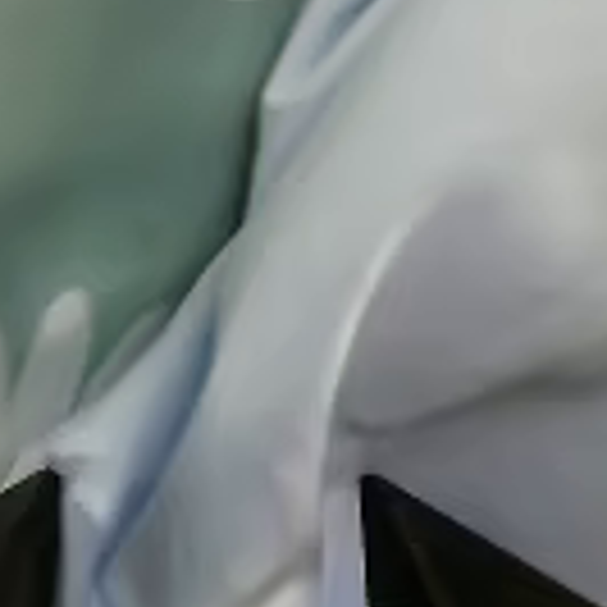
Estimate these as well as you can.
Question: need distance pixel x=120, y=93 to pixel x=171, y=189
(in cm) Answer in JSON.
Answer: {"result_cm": 2.2}

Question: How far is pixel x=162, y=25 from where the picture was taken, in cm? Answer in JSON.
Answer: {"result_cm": 17.5}

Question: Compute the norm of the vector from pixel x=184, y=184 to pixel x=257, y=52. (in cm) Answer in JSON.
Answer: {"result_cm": 2.7}

